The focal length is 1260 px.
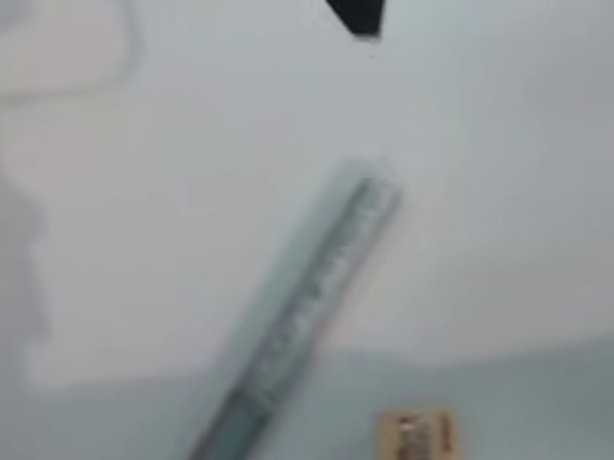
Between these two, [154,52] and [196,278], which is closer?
[196,278]

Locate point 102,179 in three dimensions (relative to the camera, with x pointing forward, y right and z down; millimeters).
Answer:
(407, -66, -16)

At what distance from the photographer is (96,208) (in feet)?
1.317

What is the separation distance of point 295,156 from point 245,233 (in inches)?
1.23

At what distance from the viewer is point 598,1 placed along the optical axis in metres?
0.417

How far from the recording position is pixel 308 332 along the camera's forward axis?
358 mm

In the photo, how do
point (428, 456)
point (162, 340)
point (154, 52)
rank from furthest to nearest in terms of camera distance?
point (154, 52)
point (162, 340)
point (428, 456)

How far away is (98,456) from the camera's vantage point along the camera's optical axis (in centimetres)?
35.7

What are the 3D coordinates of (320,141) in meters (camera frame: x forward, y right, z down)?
(0.403, 0.004, -0.028)

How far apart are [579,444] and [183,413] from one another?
0.362ft

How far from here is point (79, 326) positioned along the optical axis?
380 millimetres

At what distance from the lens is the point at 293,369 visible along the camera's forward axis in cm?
35.7

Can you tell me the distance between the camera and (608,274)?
36.4 cm

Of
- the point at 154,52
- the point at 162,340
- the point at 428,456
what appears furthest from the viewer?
the point at 154,52

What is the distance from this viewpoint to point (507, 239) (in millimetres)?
375

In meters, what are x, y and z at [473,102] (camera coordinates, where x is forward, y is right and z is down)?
(0.402, 0.053, -0.041)

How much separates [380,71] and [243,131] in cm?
4.9

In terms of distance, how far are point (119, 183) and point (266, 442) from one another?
0.339 ft

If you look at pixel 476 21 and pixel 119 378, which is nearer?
pixel 119 378

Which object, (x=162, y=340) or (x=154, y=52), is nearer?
(x=162, y=340)

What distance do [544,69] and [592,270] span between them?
0.075 m

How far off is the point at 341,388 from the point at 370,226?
4.9 cm

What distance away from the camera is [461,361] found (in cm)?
35.6
